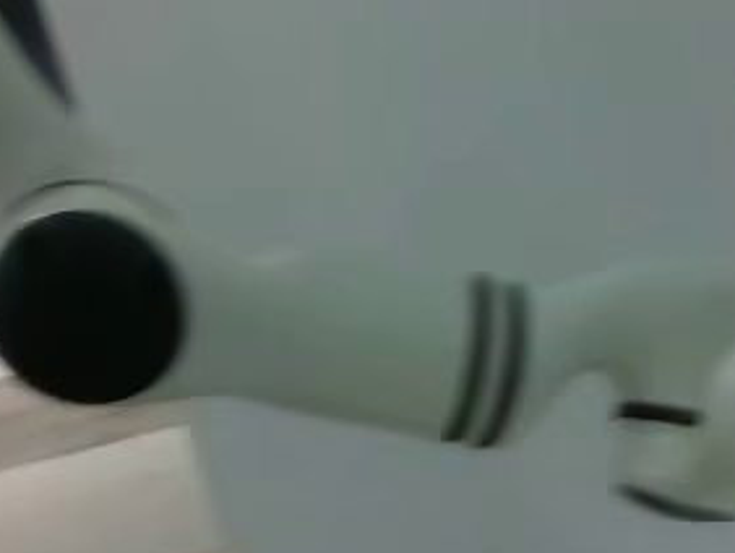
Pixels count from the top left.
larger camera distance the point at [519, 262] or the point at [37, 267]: point at [519, 262]
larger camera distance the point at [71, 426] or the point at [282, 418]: point at [71, 426]
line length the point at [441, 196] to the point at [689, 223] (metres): 0.120
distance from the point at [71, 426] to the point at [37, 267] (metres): 5.417
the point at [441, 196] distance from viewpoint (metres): 0.769
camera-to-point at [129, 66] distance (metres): 0.788
